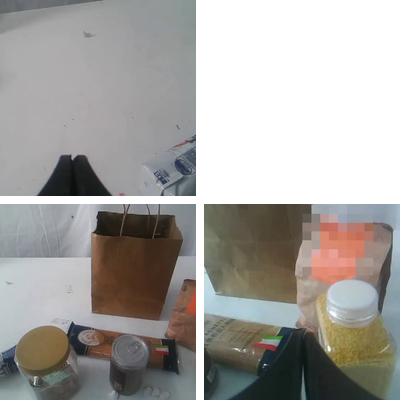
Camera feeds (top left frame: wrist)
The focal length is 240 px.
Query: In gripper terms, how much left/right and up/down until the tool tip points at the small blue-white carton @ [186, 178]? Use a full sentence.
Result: The sideways and vertical offset from the gripper's axis to the small blue-white carton @ [186, 178] is 89 mm right and 46 mm down.
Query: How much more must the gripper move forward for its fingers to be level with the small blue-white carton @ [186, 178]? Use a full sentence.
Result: The remaining forward travel before the fingers are even with the small blue-white carton @ [186, 178] is 57 mm.
